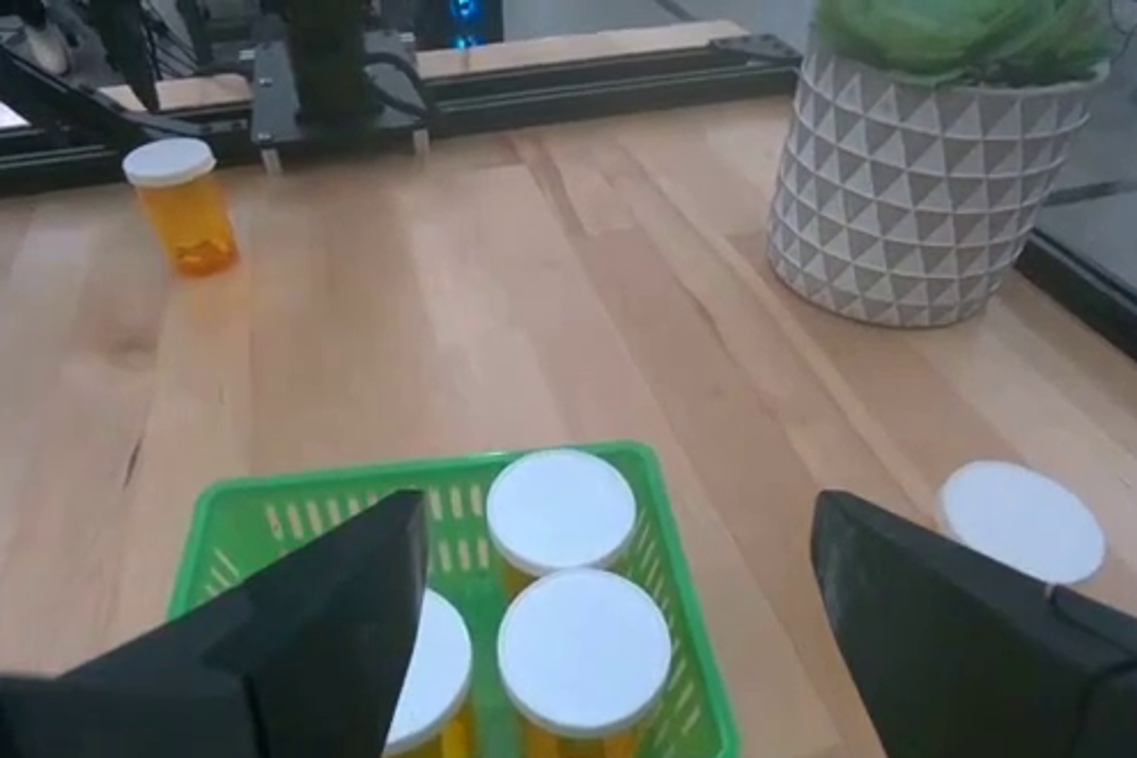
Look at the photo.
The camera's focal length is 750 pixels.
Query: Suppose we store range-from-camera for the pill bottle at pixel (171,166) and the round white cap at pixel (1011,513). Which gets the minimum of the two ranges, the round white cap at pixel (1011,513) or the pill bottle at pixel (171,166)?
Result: The round white cap
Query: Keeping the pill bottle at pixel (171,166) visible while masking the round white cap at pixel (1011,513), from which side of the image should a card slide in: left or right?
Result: Right
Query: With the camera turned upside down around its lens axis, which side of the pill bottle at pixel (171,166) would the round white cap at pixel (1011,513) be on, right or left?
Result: Left
